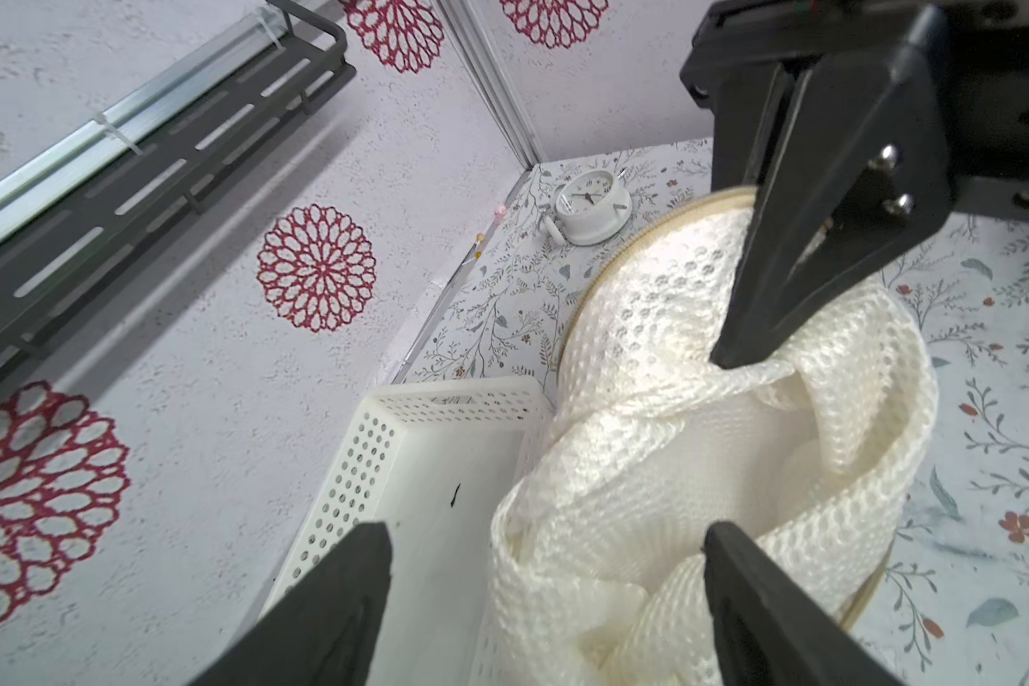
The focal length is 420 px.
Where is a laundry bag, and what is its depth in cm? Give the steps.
Location: (848, 380)
Opposite edges: (558, 404), (890, 541)
Size in the image = sqrt((890 - 558)^2 + (541 - 404)^2) = 359 px
Physical size ≈ 11.2 cm
Distance from the camera = focal length * physical size / size in the image = 420 * 11.2 / 359 = 13.1 cm
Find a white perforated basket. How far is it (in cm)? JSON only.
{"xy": [440, 443], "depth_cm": 53.0}
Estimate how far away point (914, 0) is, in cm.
10.0
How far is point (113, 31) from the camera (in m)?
0.406
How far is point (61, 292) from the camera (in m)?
0.330
